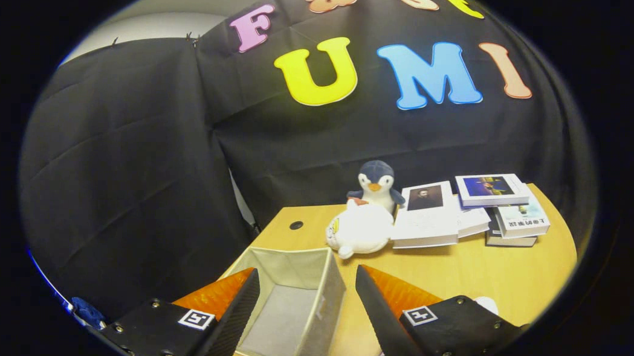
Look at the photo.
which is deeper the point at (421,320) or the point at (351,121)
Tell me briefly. The point at (351,121), it's more distant.
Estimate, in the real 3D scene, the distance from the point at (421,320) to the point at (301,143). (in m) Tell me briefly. Around 0.83 m.
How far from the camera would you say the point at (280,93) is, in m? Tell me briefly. The point at (280,93) sits about 0.78 m away.
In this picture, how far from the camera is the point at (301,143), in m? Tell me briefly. I'd estimate 0.85 m.
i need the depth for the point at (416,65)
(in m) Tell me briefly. The camera is 0.54 m from the point at (416,65).
